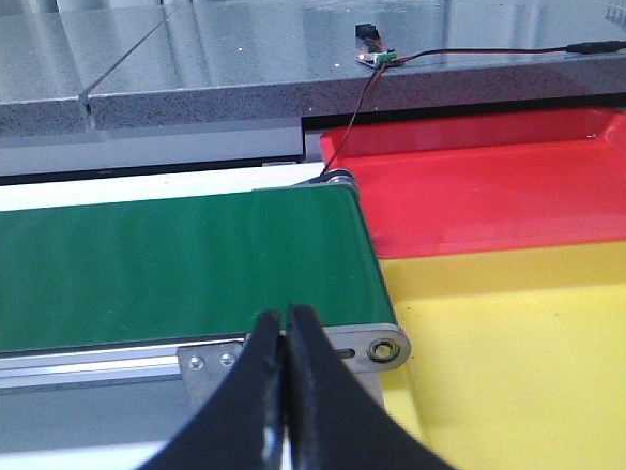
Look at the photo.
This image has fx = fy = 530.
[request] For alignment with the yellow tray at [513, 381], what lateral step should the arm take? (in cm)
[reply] It comes to 12.9cm to the right.
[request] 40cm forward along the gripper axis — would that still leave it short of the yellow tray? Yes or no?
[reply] No.
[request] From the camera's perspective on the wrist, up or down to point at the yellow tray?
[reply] Down, in the camera frame.
